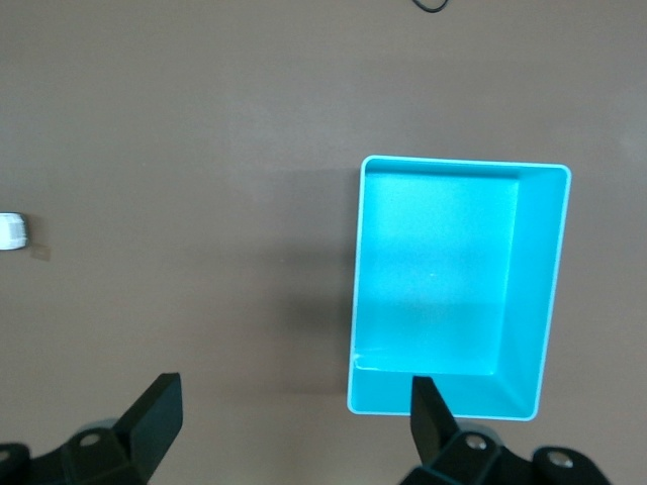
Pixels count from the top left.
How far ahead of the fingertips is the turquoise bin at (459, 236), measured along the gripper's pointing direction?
Approx. 39.1 cm.

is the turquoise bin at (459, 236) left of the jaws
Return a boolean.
False

